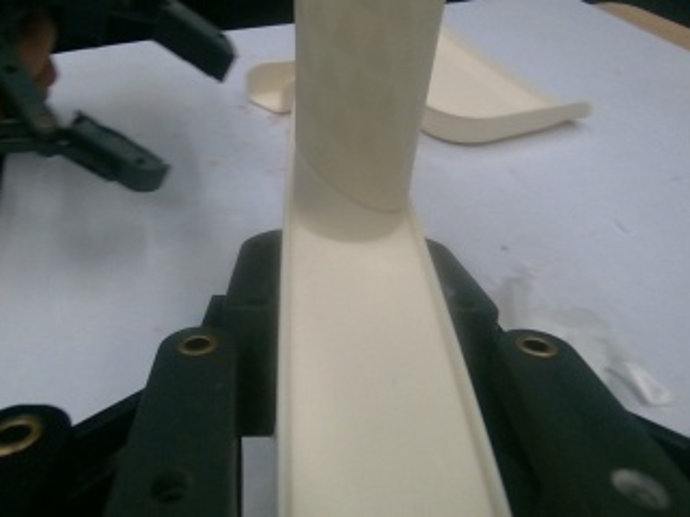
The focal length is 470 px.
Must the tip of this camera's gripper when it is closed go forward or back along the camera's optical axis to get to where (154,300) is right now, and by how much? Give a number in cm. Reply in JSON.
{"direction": "forward", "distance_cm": 7.3}

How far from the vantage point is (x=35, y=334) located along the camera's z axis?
0.170 metres

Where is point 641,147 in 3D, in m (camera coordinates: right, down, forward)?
(0.172, -0.065, 0.288)

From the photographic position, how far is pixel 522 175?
0.854 ft

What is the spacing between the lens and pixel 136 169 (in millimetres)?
176

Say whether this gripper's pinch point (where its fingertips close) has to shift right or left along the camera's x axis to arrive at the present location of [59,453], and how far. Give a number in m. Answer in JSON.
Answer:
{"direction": "left", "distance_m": 0.033}

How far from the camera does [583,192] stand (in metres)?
0.254

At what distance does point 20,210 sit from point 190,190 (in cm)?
8.3

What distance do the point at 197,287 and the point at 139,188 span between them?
0.047 meters

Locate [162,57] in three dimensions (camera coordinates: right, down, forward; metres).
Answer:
(-0.136, -0.150, 0.337)

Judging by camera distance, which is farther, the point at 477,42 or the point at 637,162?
the point at 477,42

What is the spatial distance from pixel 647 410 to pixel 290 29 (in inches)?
14.06

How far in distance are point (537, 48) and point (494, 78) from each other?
0.074 m

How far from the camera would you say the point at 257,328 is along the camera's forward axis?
0.079m

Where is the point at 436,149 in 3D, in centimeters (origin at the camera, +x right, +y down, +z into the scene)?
(5.1, -6.2, 27.3)

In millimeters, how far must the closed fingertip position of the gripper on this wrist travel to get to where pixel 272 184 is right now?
142

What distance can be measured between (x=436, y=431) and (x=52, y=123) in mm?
173

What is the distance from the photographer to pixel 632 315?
0.198 m

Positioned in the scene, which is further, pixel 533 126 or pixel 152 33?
pixel 533 126

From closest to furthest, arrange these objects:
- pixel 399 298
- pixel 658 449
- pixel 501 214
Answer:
pixel 658 449
pixel 399 298
pixel 501 214

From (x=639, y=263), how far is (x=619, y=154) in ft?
0.302

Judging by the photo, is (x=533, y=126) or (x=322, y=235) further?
(x=533, y=126)

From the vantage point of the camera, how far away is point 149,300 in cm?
18.5

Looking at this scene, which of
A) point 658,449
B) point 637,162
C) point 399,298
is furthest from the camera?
point 637,162

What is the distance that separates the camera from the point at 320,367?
0.073 m

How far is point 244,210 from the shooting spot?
22.7cm

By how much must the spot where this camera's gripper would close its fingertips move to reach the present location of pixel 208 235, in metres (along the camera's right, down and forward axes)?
(-0.062, -0.017, 0.100)
